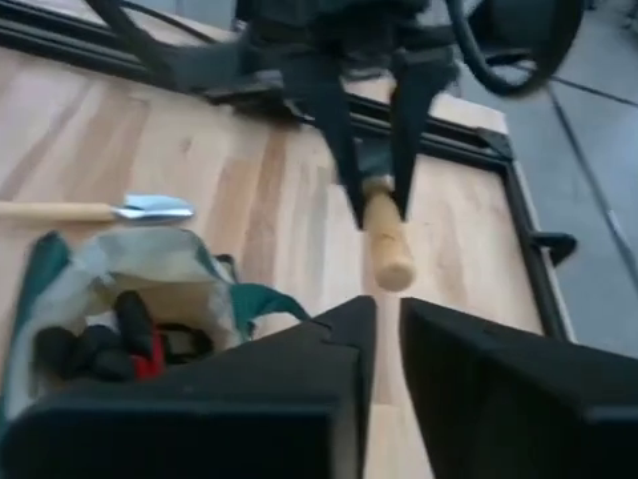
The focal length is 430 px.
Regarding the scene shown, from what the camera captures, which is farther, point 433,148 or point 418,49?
point 433,148

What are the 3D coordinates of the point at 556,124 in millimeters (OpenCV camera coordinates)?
(1499, -727, 2641)

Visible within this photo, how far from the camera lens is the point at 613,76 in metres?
3.202

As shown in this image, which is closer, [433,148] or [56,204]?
[56,204]

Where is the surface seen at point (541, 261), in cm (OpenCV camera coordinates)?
(29.3, 2.9, 55.2)

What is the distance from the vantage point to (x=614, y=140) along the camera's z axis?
8.886 feet

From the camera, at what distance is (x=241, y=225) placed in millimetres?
485

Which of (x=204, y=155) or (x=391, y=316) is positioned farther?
(x=204, y=155)

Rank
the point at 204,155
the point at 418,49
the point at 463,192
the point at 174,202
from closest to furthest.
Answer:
the point at 418,49
the point at 174,202
the point at 204,155
the point at 463,192

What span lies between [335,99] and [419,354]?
0.503 ft

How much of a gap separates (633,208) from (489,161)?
223.3cm

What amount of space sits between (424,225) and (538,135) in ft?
7.751

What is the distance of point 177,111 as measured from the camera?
566 mm

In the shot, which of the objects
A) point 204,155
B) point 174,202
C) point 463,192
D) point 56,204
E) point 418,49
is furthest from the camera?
point 463,192

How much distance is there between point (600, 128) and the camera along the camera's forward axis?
2.751 meters

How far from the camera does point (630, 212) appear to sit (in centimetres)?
228.8

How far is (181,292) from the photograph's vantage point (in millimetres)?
321

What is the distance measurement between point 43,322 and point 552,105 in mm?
3174

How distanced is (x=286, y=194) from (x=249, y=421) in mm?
499

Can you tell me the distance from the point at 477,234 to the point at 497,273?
61 mm

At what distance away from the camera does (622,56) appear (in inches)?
137.39

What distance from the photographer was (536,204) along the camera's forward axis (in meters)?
2.120

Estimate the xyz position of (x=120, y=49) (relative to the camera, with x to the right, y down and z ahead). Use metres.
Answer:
(-0.264, -0.252, 0.592)
